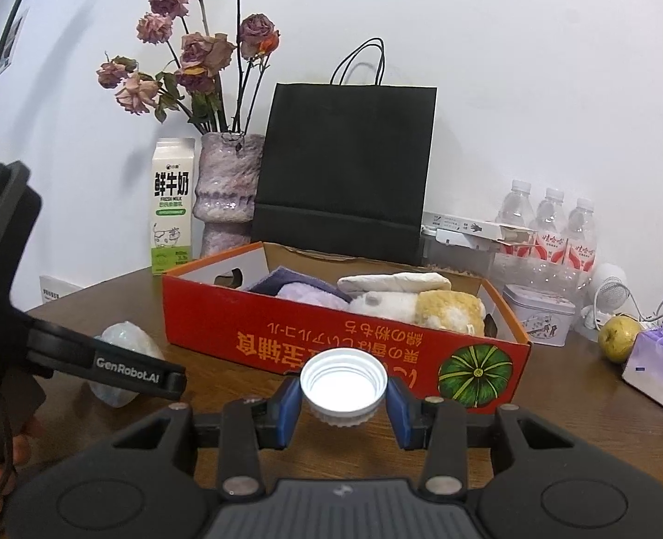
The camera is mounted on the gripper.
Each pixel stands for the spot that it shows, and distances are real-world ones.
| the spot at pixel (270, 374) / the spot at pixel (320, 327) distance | 2.6in |
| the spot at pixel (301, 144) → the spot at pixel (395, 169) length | 5.7in |
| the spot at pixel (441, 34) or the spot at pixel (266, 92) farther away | the spot at pixel (266, 92) |
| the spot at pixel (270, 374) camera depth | 11.3in |
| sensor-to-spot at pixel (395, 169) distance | 18.0in |
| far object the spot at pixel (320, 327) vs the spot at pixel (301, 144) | the spot at pixel (301, 144) |
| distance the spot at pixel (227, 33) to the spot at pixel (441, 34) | 17.1in |
